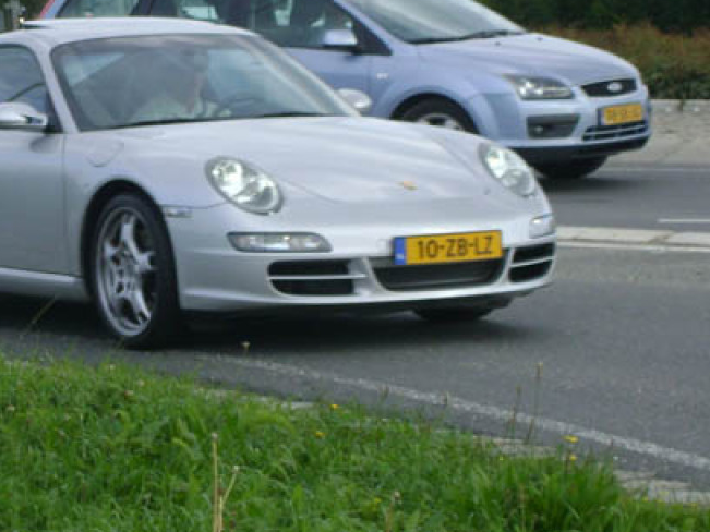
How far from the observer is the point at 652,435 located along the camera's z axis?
6.62 m

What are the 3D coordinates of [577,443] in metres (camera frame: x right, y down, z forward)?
(0.68, 0.54, 6.39)

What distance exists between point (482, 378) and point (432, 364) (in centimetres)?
39

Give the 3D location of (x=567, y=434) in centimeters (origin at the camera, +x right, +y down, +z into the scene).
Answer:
(67, 54, 661)

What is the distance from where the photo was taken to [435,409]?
7017mm

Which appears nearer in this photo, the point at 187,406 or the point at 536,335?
the point at 187,406

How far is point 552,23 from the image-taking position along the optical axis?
27528mm

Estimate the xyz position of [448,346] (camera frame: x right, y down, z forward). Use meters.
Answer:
(0.39, 0.33, 8.57)

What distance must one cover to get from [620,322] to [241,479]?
4.12 m

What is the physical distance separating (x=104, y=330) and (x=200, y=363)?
3.61 feet

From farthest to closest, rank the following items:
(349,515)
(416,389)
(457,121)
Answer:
(457,121)
(416,389)
(349,515)

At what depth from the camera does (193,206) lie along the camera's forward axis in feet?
27.3

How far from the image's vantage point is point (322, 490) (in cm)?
520

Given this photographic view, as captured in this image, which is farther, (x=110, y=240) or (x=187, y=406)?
(x=110, y=240)

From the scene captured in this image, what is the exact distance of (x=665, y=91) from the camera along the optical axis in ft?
78.5

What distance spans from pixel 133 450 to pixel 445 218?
3.08 m

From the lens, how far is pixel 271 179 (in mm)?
8426

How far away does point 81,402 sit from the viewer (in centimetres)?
628

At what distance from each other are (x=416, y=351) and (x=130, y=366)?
4.43ft

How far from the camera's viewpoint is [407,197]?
8.51m

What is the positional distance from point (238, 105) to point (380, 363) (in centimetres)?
185

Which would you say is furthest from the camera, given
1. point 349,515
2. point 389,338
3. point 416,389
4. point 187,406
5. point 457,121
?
point 457,121

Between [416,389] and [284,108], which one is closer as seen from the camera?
[416,389]
